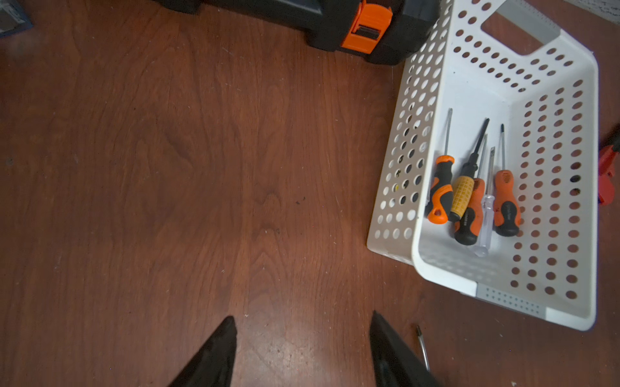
(1) quick check: the spot at <507, 97> or the spot at <423, 112> closer to cam?
Solution: Should be the spot at <423, 112>.
(2) Is it more than 62 cm from the camera to the bin at <503, 79>?
Solution: Nope.
(3) Depth reading at the spot at <364, 227>?
Solution: Looks like 24.6 cm.
(4) Measure how far the spot at <245, 198> and the bin at <503, 79> are from each other.
Solution: Just about 39.6 cm.
(5) hey which is further back, the spot at <80, 132> or the spot at <246, 66>
Solution: The farther one is the spot at <246, 66>.
(6) If I'm looking through this camera, how far away is the spot at <160, 45>?
Solution: Its depth is about 21.6 cm.
